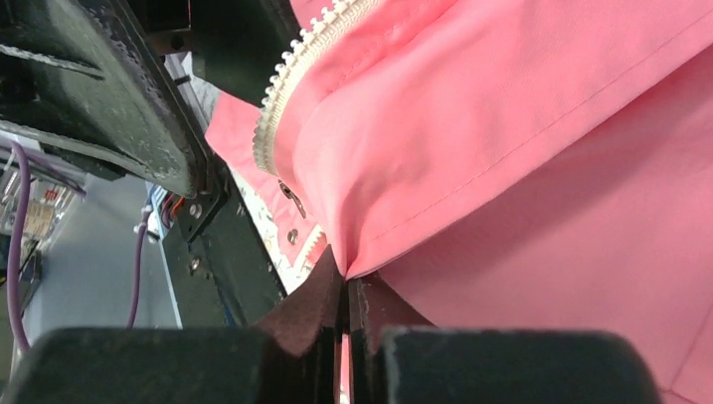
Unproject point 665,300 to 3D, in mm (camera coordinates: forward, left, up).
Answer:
(167, -120, -38)

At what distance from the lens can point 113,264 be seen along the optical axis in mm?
546

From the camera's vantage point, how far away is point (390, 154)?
4.57 inches

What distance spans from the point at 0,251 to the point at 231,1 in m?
1.386

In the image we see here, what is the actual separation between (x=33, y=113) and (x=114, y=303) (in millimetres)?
458

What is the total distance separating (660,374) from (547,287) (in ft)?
0.170

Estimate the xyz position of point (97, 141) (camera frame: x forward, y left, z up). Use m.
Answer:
(0.120, 0.074, 0.017)

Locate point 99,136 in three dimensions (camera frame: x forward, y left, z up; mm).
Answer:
(119, 73, 18)

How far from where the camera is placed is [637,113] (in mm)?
190

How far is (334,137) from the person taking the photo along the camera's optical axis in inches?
4.71

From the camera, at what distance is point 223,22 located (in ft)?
0.490

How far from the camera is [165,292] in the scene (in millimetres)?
439

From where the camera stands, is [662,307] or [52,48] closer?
[52,48]

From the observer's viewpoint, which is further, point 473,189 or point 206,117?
point 206,117

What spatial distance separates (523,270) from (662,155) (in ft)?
0.247

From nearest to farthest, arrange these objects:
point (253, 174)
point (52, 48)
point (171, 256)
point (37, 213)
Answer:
point (52, 48)
point (253, 174)
point (171, 256)
point (37, 213)

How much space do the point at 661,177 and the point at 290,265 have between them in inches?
9.50

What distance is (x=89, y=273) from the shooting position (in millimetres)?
595

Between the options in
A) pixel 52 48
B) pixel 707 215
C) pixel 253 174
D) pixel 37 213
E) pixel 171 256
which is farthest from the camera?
pixel 37 213

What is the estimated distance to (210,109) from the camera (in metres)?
0.486

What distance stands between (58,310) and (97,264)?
13.0 cm

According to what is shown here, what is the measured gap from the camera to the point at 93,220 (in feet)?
2.110

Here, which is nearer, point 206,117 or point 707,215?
point 707,215
